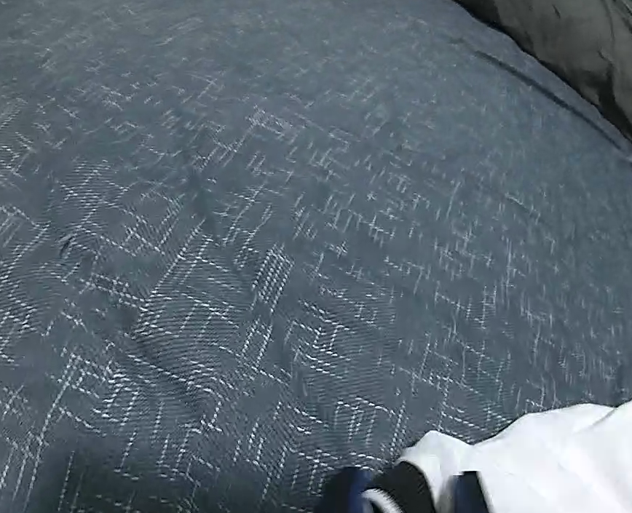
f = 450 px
**Which is nearest the camera out of the spot at 458,456 and the spot at 579,385?**
spot at 458,456

**Using depth, how far is the spot at 519,462 from the spot at 537,178, in cm? A rough figure will do.**
22

**Let me know the depth of the spot at 519,462. I need it in cm. A rough figure will do.**
13

**Can you measure the spot at 222,159 to the spot at 458,456, in cm? A rough figure will do.**
14

